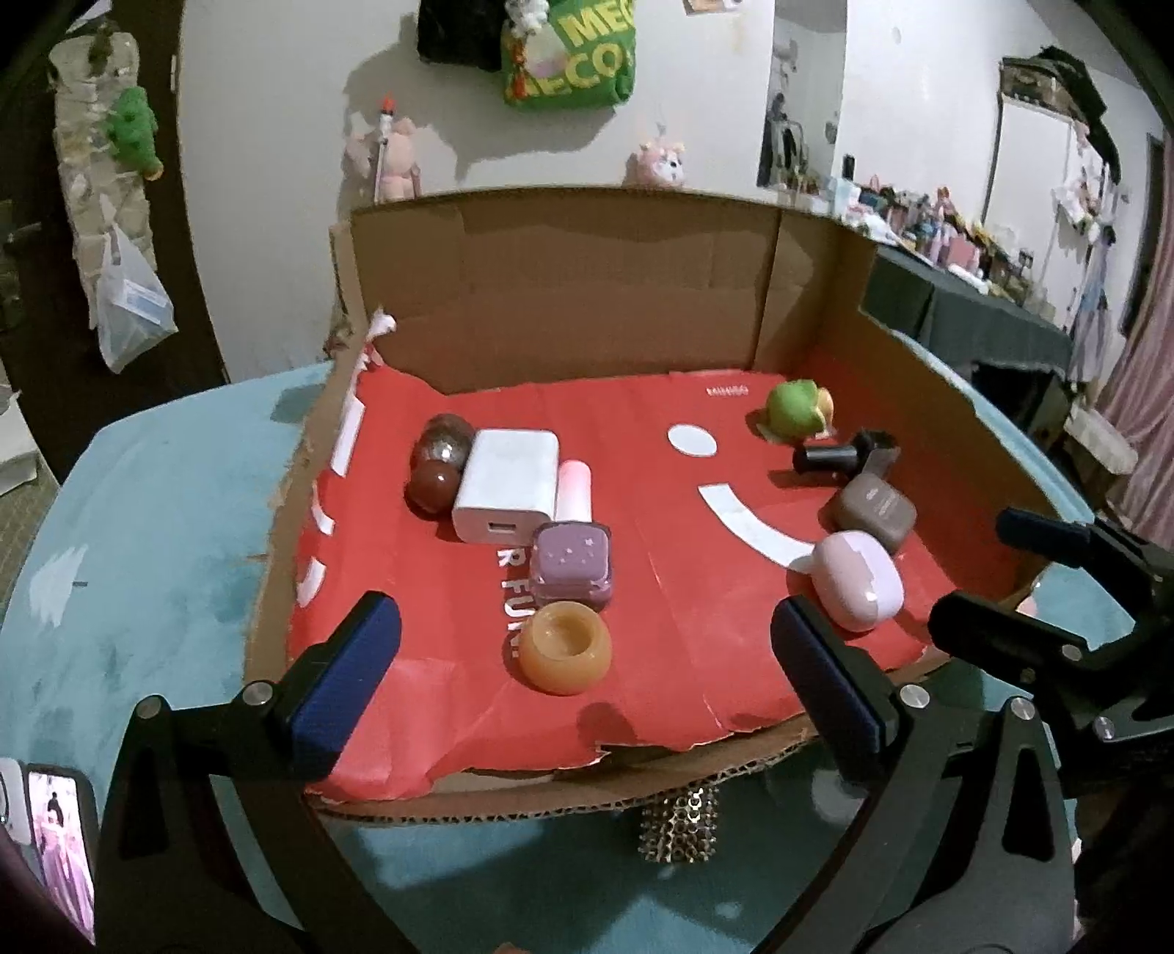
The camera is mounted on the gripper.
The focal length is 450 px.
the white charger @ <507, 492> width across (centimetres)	4
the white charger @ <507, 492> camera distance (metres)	0.20
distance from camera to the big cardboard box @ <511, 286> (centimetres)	27
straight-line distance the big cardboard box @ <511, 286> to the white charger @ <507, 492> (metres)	0.14
